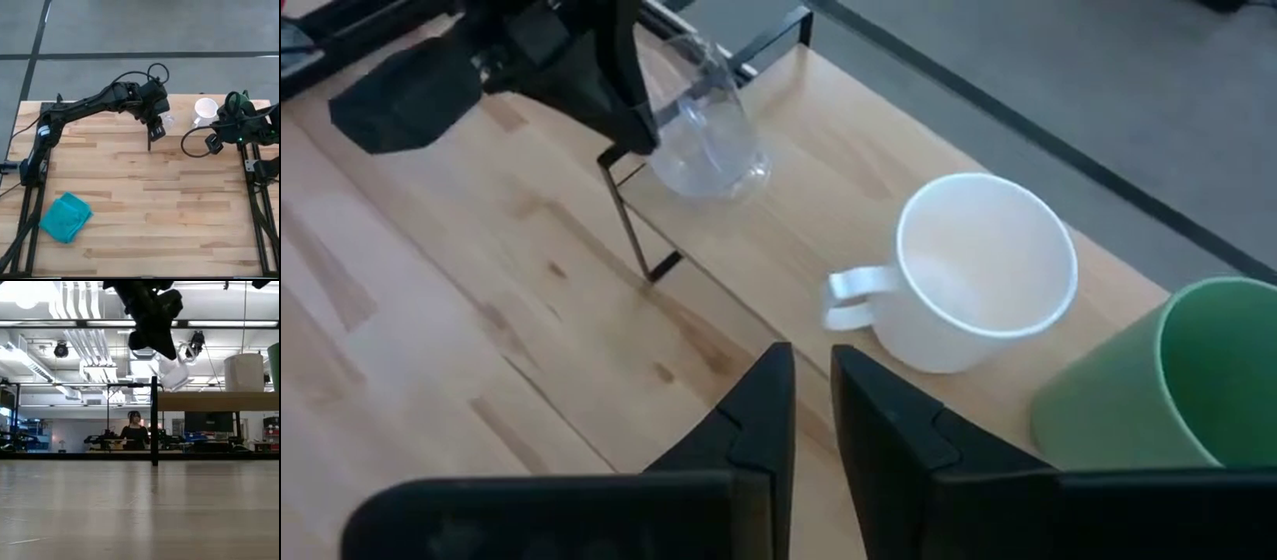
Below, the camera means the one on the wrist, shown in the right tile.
how far forward must the claw go to be level with the green cup at (1153, 374)

6.3 centimeters

Give the two-axis move, ignoring depth, that centers the gripper on the green cup at (1153, 374).

12.5 centimeters right, 4.0 centimeters down

Forward distance along the gripper's axis, fingertips to the mug at (984, 272)?

16.3 centimeters

How far is the mug at (984, 272) laterally from where the fingertips are?

10.1 centimeters right

